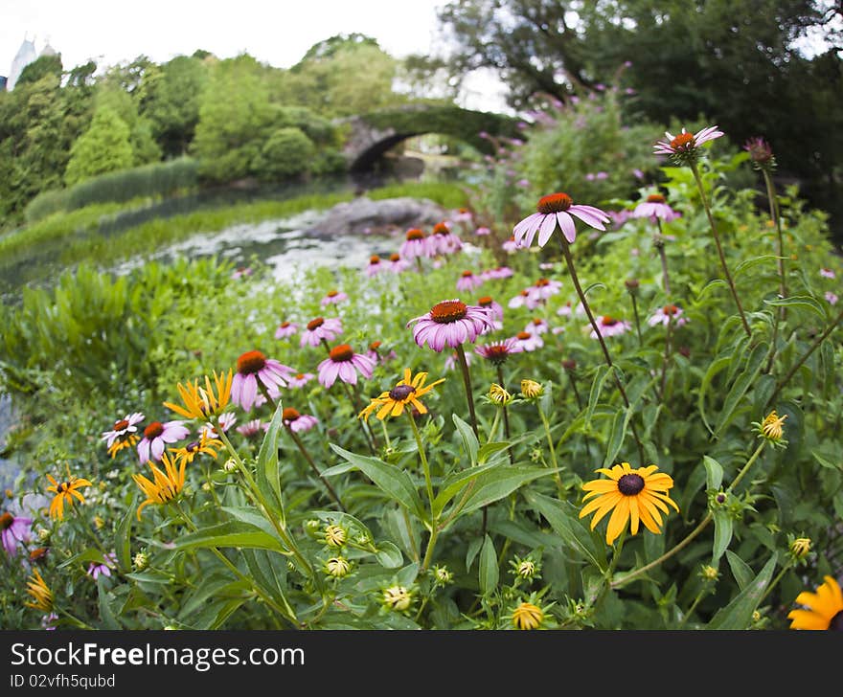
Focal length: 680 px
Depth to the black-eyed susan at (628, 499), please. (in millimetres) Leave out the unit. 539
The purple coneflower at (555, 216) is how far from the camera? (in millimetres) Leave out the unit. 614
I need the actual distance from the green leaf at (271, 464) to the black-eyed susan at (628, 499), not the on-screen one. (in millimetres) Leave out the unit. 294
